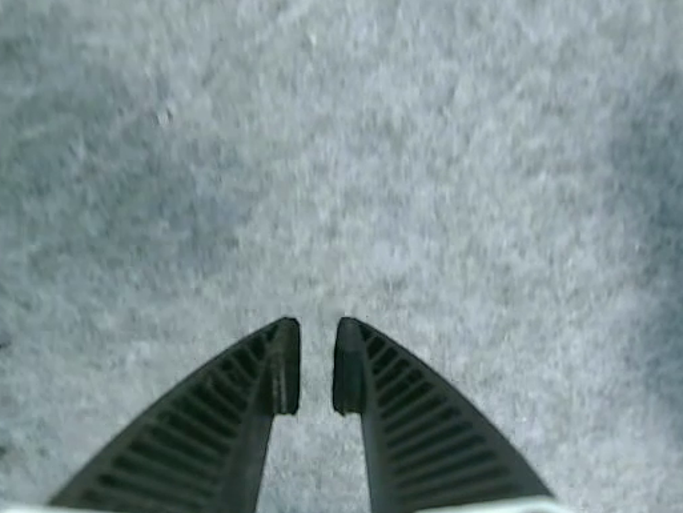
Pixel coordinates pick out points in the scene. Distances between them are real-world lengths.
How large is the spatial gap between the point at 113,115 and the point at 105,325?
6.9 centimetres

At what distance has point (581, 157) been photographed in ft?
0.548

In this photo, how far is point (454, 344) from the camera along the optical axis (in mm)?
185

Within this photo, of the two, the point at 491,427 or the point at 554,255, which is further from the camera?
the point at 554,255

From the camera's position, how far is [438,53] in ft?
0.551

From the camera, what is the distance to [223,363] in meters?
0.115

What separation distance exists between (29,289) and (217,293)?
0.065m

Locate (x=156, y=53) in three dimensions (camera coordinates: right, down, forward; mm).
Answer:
(-56, -61, 182)

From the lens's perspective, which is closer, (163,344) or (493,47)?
(493,47)

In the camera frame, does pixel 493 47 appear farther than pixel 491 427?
Yes

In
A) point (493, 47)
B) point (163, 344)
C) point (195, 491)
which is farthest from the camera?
point (163, 344)

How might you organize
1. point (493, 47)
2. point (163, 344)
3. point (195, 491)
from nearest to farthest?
point (195, 491) < point (493, 47) < point (163, 344)

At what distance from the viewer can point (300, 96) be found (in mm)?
176

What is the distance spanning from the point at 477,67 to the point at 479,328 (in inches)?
3.03

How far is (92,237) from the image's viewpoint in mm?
196

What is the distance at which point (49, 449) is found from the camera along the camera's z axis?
0.711 ft

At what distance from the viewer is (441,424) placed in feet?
0.321

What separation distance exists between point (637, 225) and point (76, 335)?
18.0 cm

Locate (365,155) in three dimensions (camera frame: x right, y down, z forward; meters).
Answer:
(0.007, -0.030, 0.176)

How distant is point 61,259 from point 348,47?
0.114 m

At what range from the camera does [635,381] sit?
18.0 centimetres

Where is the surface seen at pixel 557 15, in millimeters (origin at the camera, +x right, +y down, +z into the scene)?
(59, -66, 162)

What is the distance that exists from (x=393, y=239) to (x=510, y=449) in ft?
0.313
